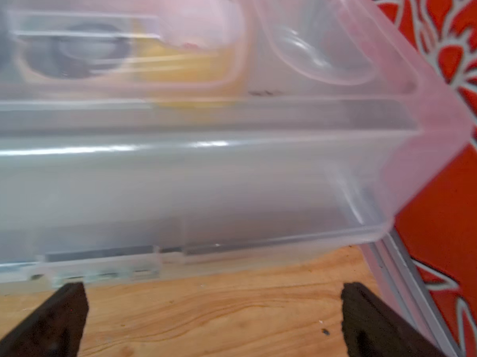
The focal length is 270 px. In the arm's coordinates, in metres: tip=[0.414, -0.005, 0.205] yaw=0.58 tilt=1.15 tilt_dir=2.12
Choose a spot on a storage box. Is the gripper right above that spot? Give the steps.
Storage box: pixel (78, 160)
Where the gripper would land: (197, 347)
Gap right in the image: about -0.060 m
Gap up in the image: about 0.045 m
Image right, in the arm's axes = (cos(yaw), sin(yaw)) = (cos(0.58), sin(0.58)) = (0.836, 0.548)
Image up, in the arm's axes = (-sin(yaw), cos(yaw)) = (-0.548, 0.836)
Move = gap right * image right + gap up * image up = -0.060 * (0.836, 0.548) + 0.045 * (-0.548, 0.836) = (-0.075, 0.005) m
Goal = tip + move = (0.414, -0.005) + (-0.075, 0.005) = (0.339, 0.000) m
Distance to move = sqrt((-0.075)^2 + 0.005^2) = 0.075 m
Lined up (within 0.02 m)? 0.075 >= 0.02, so no
